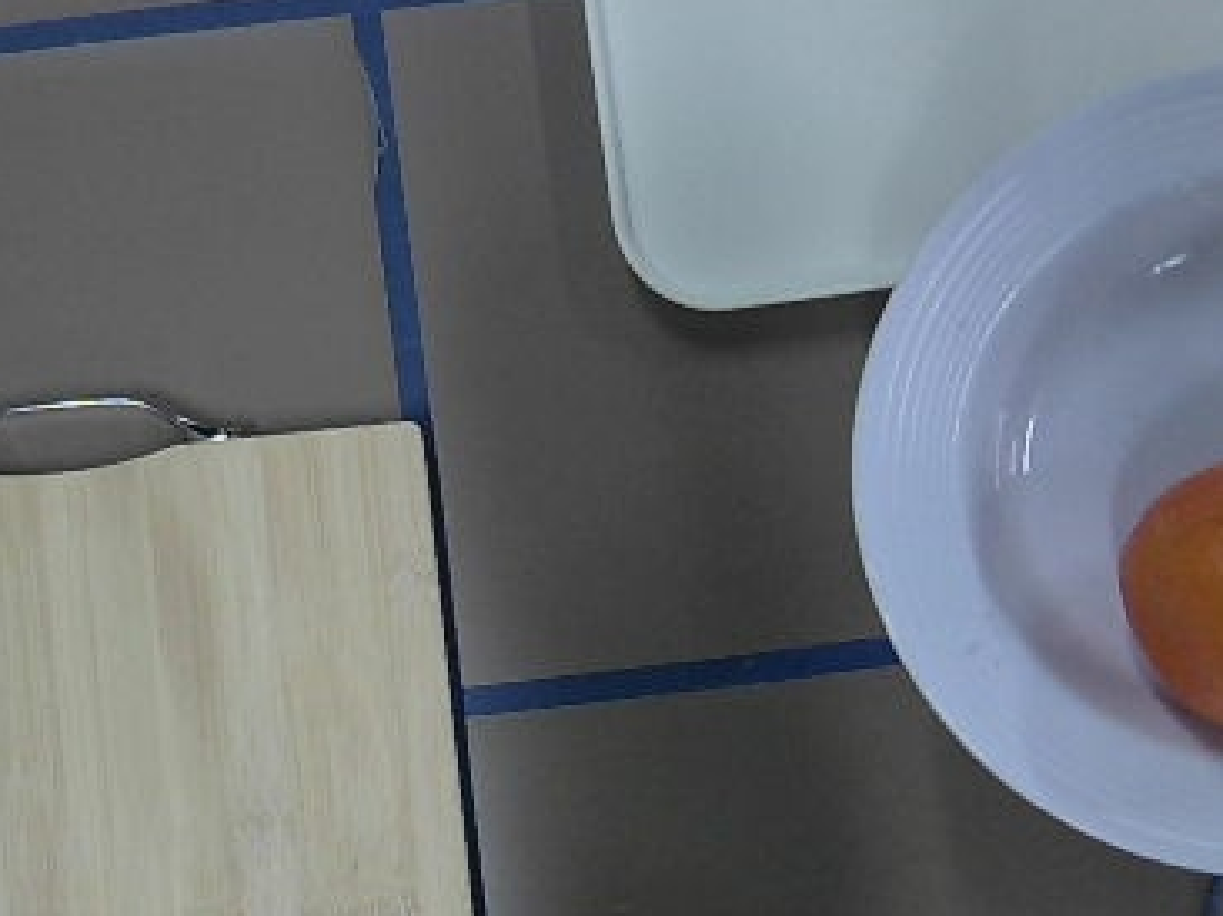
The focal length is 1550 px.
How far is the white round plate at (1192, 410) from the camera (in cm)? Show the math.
Actual size ≈ 22.8 cm
Edges: (1192, 75), (1192, 867)
Apparent size = 867 - 75 = 792 px
Distance = focal length × actual size / apparent size = 1550 × 22.8 / 792 = 44.6 cm
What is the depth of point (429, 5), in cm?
51.9
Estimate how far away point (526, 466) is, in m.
0.517
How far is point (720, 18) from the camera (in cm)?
51.5
